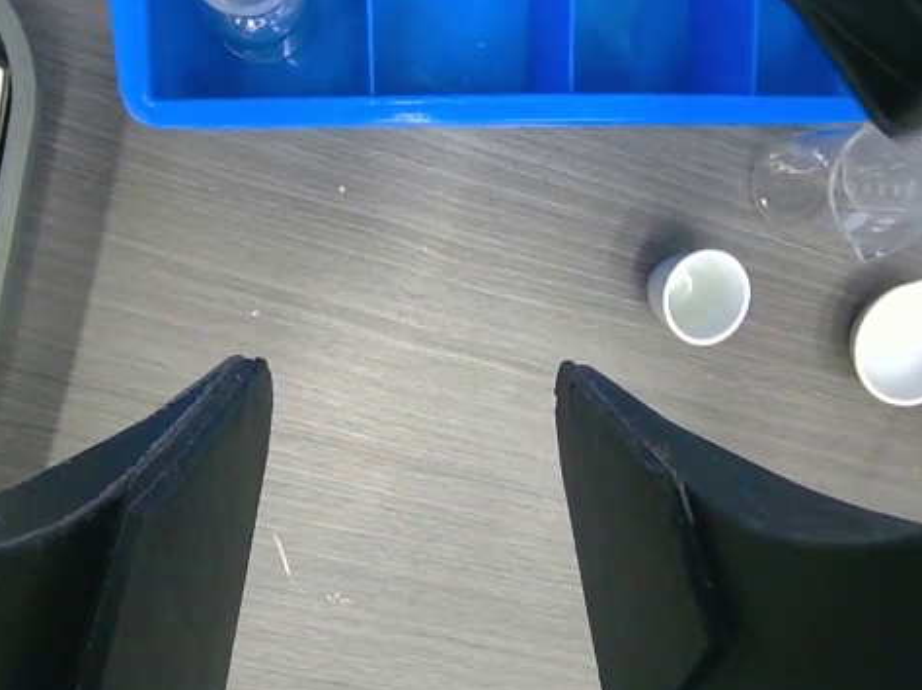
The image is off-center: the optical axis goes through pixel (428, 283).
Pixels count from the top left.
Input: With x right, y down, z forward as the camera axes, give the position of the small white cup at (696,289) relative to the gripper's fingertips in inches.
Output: [5.4, -0.6, 9.1]
